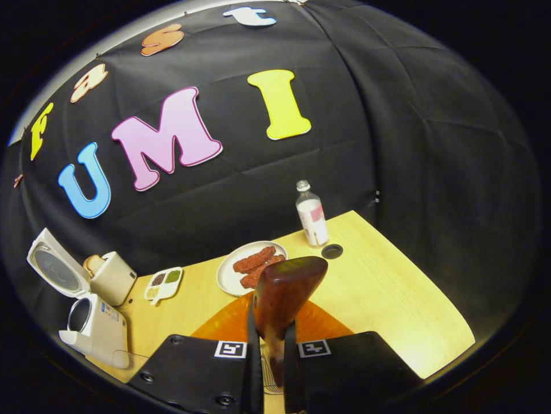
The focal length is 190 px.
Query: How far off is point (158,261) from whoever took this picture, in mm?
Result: 651 mm
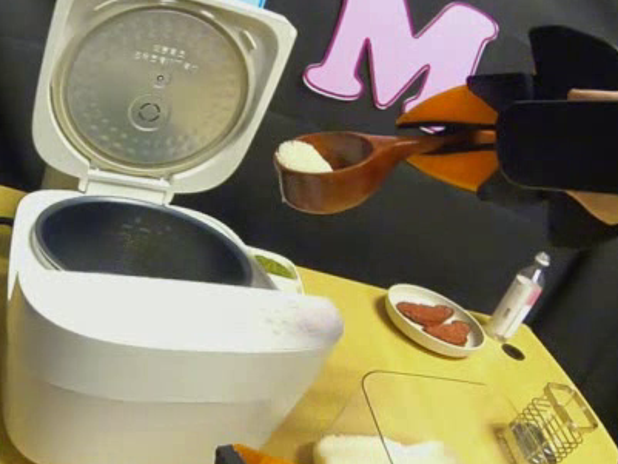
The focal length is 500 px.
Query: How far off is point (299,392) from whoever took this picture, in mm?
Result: 355 mm
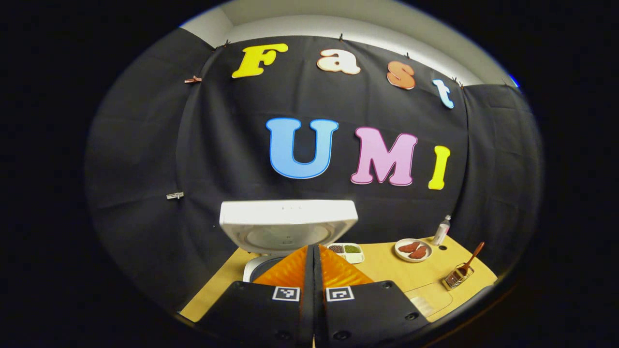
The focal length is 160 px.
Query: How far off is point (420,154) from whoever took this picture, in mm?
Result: 701 mm
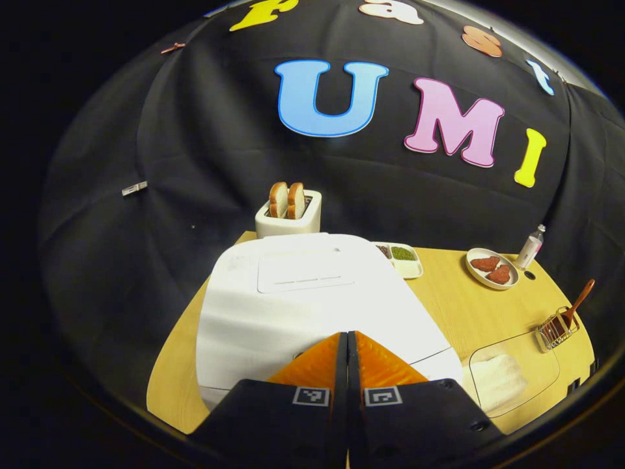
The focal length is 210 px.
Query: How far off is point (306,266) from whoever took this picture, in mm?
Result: 265 mm
